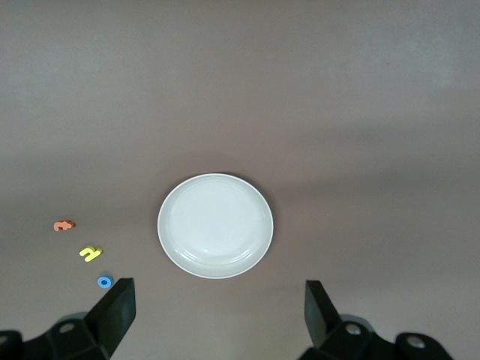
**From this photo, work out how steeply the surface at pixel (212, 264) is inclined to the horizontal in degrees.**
20

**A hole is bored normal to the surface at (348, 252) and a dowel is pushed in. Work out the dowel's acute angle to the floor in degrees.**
90

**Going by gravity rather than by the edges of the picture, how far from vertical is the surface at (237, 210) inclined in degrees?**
89

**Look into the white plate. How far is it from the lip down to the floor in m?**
0.02

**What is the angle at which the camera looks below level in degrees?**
73

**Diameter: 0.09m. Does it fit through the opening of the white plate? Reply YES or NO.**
YES

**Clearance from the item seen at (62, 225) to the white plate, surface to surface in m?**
0.15

